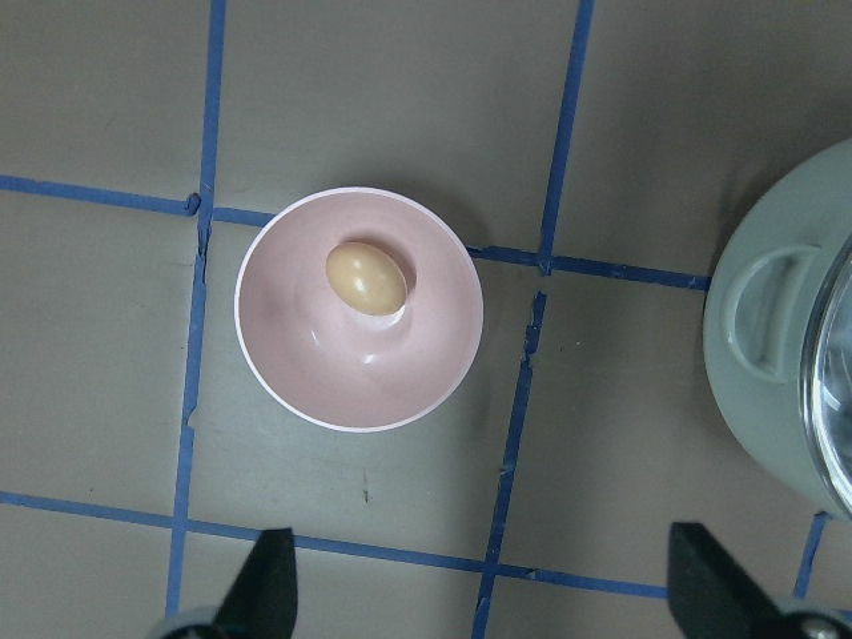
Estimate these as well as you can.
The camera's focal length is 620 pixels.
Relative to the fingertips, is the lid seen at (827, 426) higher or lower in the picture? The lid seen at (827, 426) is higher in the picture.
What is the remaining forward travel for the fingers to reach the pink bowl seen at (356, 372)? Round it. In the gripper's forward direction, the gap from the tips to the pink bowl seen at (356, 372) measures 27 centimeters.
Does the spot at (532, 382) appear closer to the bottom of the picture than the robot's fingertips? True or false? False.
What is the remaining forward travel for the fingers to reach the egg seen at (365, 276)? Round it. In the gripper's forward direction, the gap from the tips to the egg seen at (365, 276) measures 24 centimeters.
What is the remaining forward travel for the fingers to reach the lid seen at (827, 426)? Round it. In the gripper's forward direction, the gap from the tips to the lid seen at (827, 426) measures 15 centimeters.
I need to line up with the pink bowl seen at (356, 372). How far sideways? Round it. Taken left-right from the claw, the pink bowl seen at (356, 372) is located 6 centimeters to the left.
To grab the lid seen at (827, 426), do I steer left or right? With the gripper as reference, the lid seen at (827, 426) sits to the right.
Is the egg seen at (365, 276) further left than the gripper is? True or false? True.
